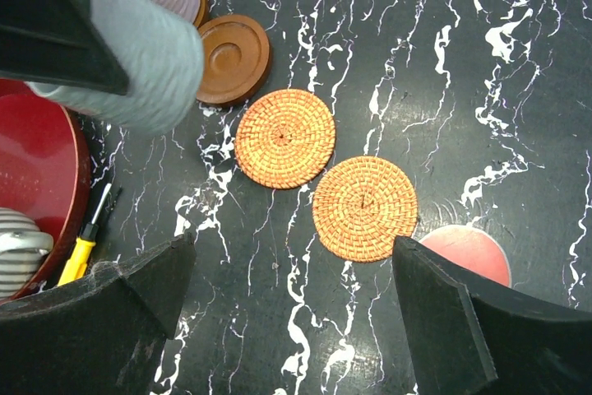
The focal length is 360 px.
Please report the distance between the lens and the small pale grey cup at (x=4, y=244). Measure in cm. 33.6
Left of the end effector or right of it, where's the small pale grey cup at (x=4, y=244)? left
